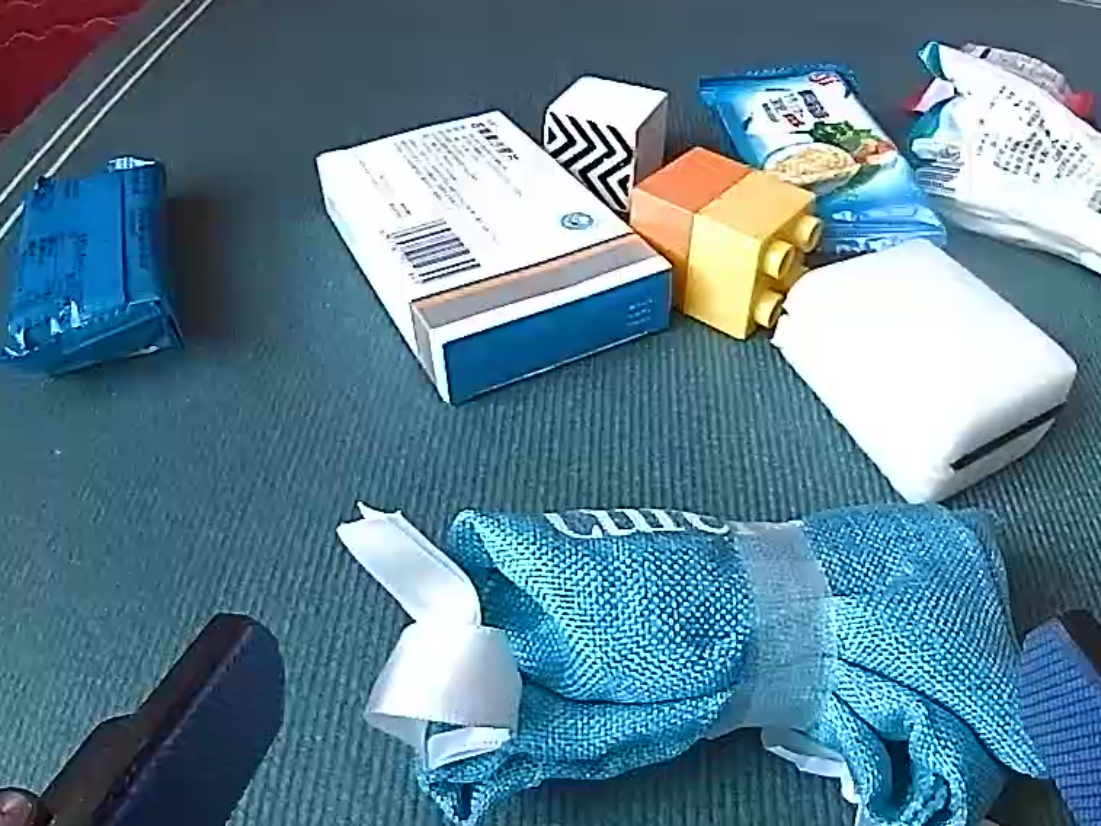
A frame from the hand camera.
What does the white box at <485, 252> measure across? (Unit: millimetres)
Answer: about 65 mm
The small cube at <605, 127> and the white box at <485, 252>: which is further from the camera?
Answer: the small cube
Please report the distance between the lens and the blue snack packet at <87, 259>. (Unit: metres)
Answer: about 0.207 m
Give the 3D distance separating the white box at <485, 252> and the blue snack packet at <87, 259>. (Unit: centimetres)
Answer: about 11.2 cm
